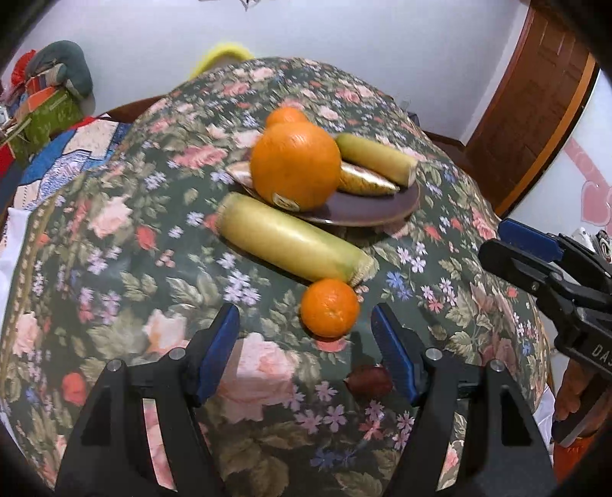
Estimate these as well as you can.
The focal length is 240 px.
Hmm, which would you say is smaller in real life, the small orange at [330, 304] or the large orange at [296, 159]?
Answer:
the small orange
Does the purple plate at [343, 209] lie closer to the camera than the large orange at [296, 159], or farther from it?
Answer:
farther
To get to the small orange at [330, 304], does the purple plate at [343, 209] need to travel up or down in the frame?
Answer:
down
With the large orange at [296, 159] as the reference, is the small orange at [330, 304] down or up on screen?
Answer:
down
Looking at the purple plate at [343, 209], would the small orange at [330, 304] have to come closer to the camera or go farther from it to end up there?
Answer:
farther
